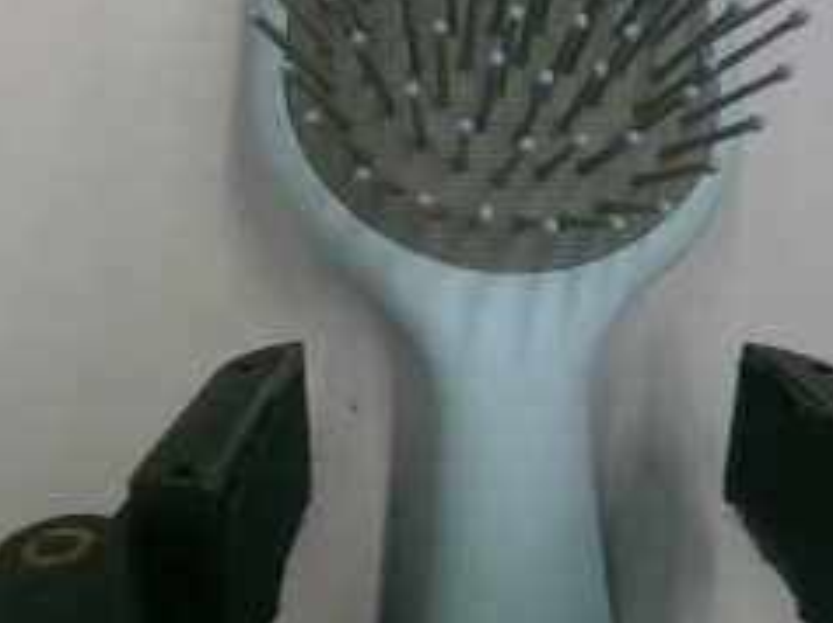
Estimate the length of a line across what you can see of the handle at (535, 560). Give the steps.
True size ≈ 2.1 cm
Endpoints: (432, 560), (600, 560)
Size in the image = 600 - 432 = 168 px
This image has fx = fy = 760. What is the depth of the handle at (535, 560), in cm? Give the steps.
Depth = focal length · true size / size in the image = 760 · 2.1 / 168 = 9.5 cm
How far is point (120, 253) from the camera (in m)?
0.119
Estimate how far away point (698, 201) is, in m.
0.104
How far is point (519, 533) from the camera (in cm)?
9.2
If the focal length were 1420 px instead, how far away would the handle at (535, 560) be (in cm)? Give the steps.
Depth = focal length · true size / size in the image = 1420 · 2.1 / 168 = 17.8 cm
